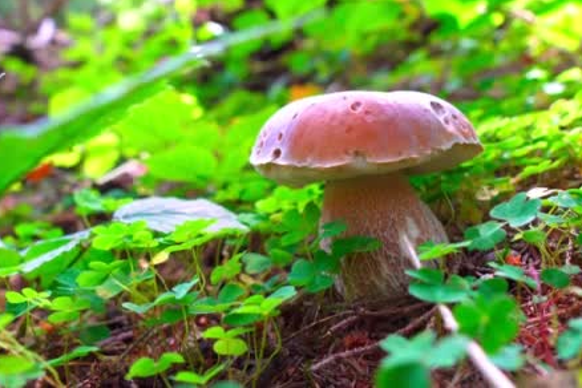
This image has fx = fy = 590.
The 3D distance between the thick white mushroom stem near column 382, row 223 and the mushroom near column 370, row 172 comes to 34 mm.
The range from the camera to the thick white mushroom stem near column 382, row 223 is 265 mm.
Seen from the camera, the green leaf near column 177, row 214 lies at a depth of 280 mm.
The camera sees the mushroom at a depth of 242 mm.
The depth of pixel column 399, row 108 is 242 mm.
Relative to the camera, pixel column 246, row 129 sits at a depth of 375 mm.
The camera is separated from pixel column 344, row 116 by 240 mm.
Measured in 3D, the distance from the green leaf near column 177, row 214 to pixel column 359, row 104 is 103 mm.
